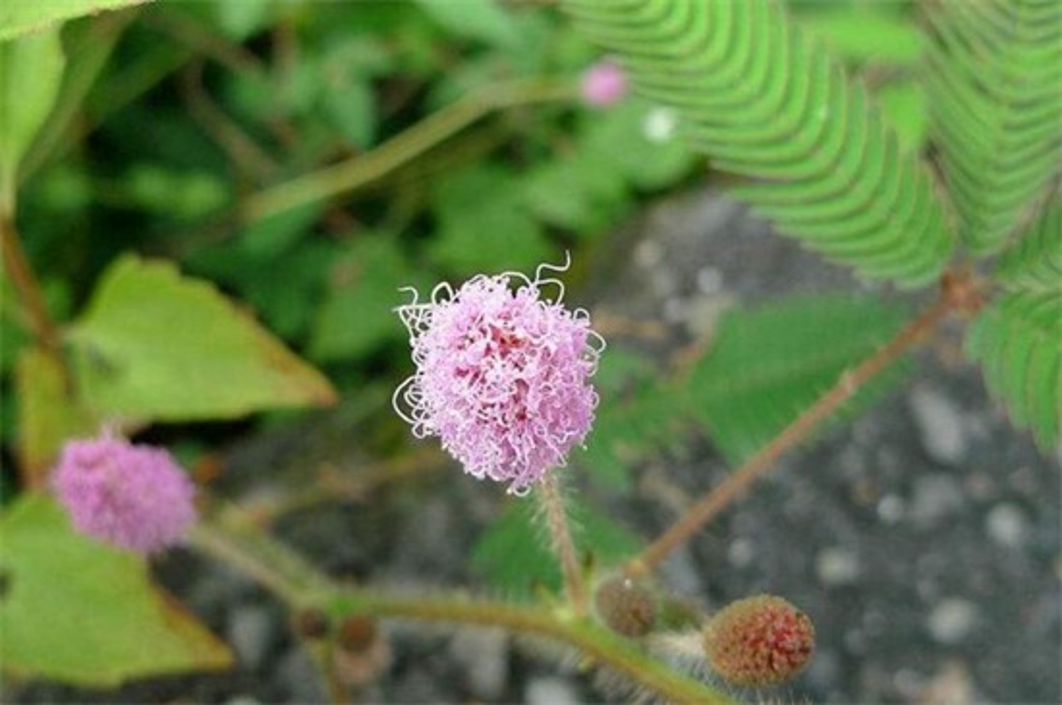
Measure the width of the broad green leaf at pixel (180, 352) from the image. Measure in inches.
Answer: 0.6 inches
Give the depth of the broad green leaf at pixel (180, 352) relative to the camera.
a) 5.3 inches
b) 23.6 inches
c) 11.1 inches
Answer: c
